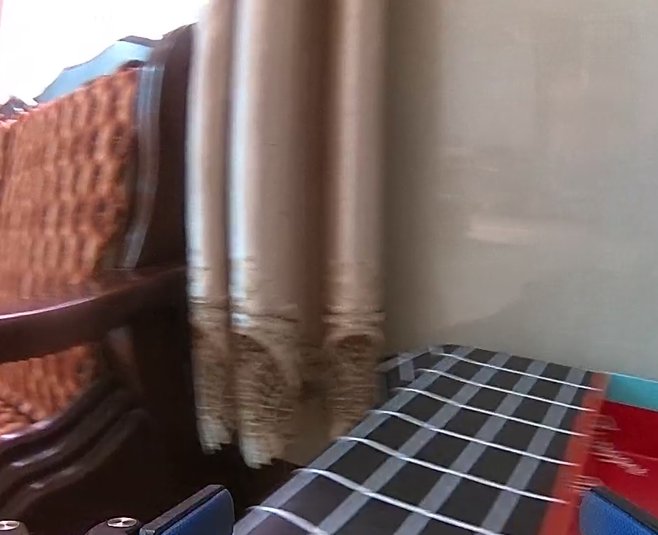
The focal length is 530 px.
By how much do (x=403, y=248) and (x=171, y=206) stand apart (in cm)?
29.1

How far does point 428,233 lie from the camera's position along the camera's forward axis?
607 millimetres

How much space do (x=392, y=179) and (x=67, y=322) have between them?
0.39 m

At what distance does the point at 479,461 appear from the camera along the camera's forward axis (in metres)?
0.32

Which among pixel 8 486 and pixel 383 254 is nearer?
pixel 8 486

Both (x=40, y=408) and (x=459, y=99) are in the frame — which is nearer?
(x=459, y=99)

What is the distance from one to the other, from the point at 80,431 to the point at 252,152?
0.38m

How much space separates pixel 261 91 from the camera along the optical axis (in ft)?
1.67

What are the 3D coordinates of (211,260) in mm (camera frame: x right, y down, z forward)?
(-122, -10, 546)

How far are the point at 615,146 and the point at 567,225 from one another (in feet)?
0.33

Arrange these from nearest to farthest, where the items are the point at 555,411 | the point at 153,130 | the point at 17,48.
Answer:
the point at 555,411 < the point at 153,130 < the point at 17,48

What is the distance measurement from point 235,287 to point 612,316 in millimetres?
395

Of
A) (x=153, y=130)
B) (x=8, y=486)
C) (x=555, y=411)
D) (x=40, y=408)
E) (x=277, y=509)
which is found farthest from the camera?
(x=40, y=408)

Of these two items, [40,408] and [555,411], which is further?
[40,408]

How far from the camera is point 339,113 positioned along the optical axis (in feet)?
1.80

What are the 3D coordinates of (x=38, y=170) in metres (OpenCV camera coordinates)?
(-0.486, -0.179, 0.783)

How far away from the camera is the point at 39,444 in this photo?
528 millimetres

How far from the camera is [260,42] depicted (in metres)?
0.50

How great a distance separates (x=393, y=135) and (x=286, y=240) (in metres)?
0.19

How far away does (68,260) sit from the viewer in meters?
0.67

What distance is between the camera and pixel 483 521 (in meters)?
0.26

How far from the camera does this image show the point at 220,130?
1.741 feet

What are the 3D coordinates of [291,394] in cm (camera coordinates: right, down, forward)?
(-4.2, 13.5, 55.8)
